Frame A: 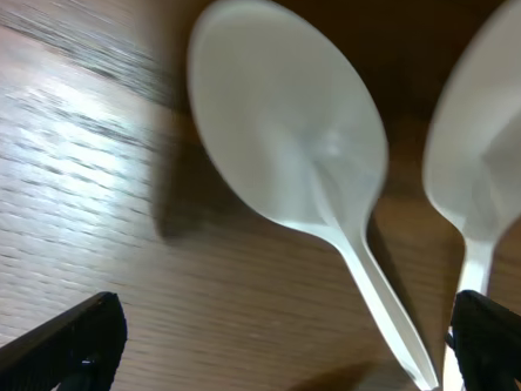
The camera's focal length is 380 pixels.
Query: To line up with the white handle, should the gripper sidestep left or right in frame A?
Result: Right.
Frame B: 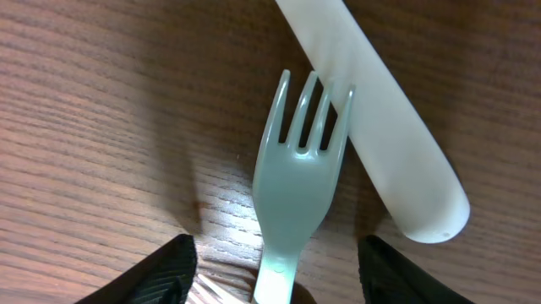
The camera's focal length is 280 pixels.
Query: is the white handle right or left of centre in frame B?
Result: Right.
